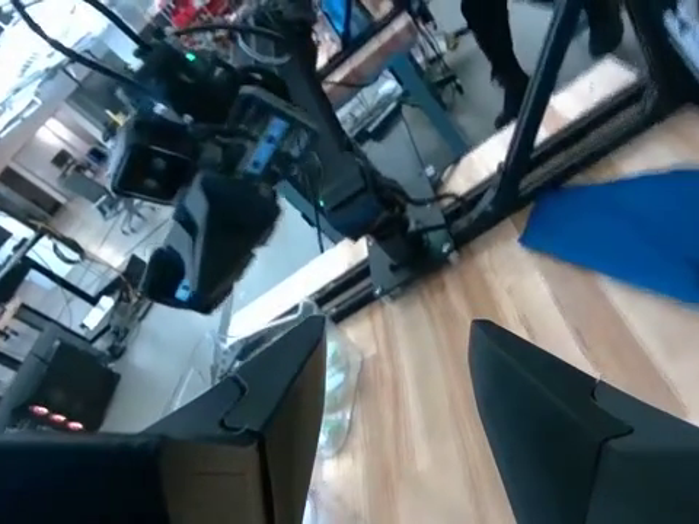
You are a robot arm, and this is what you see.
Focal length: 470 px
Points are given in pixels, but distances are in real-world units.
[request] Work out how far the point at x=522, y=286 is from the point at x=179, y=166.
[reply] Between the point at x=522, y=286 and the point at x=179, y=166, the distance is 37.4 centimeters.
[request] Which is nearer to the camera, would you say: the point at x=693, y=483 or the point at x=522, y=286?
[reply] Between the point at x=693, y=483 and the point at x=522, y=286, the one closer to the camera is the point at x=693, y=483.
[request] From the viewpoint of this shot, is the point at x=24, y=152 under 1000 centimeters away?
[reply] yes
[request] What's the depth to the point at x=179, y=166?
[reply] The z-distance from the camera to the point at x=179, y=166 is 32.5 centimeters.
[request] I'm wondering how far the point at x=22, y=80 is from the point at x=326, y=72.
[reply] Measured point to point, the point at x=326, y=72 and the point at x=22, y=80 are 417.6 centimeters apart.
